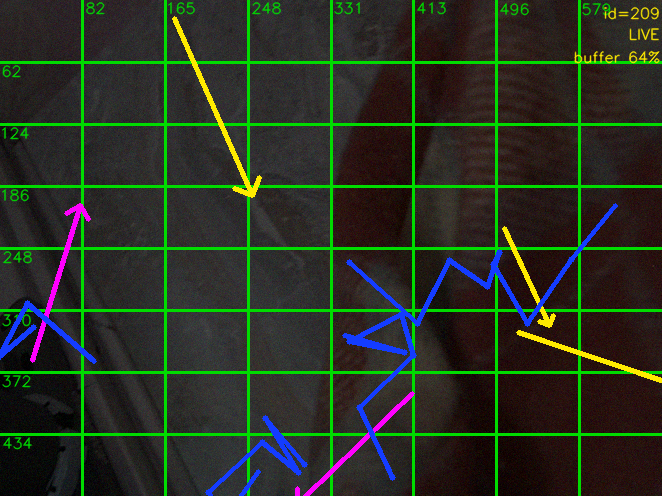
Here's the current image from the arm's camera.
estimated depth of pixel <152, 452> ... 29.1 centimeters
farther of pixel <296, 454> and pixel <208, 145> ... Pixel <208, 145>
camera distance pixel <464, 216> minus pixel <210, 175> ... -25.4 centimeters
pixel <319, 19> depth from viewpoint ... 37.8 centimeters
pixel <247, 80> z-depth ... 38.2 centimeters
